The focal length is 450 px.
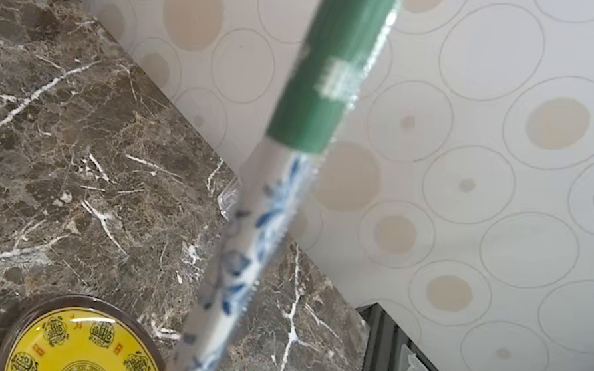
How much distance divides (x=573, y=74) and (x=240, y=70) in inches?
15.90

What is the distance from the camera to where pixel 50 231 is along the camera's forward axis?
1.227ft

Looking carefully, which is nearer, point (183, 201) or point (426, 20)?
point (183, 201)

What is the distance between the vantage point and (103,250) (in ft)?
1.347

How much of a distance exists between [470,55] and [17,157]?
555 mm

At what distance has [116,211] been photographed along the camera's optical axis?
1.503ft

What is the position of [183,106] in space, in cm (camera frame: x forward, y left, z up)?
(76.4, 19.6, 12.9)

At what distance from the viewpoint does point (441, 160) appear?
0.701m

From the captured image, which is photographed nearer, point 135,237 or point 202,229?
point 135,237

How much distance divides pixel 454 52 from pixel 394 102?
85 mm

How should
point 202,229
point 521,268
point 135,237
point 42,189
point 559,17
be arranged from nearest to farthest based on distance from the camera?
point 42,189 < point 135,237 < point 202,229 < point 559,17 < point 521,268

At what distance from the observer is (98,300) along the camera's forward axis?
35.0 centimetres

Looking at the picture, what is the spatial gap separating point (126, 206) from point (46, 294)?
15.5 centimetres

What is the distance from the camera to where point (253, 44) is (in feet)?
2.326

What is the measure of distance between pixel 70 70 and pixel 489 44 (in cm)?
52.1

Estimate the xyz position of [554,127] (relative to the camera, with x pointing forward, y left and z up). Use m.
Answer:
(0.661, -0.291, 0.060)

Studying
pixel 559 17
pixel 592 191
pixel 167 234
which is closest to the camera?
pixel 167 234

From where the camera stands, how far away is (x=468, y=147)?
689 millimetres

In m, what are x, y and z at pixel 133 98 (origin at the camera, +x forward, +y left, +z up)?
(0.616, 0.233, 0.118)

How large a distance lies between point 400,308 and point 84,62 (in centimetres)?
60.0

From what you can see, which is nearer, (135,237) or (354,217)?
(135,237)

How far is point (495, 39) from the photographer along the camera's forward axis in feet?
2.123

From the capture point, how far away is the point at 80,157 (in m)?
0.464
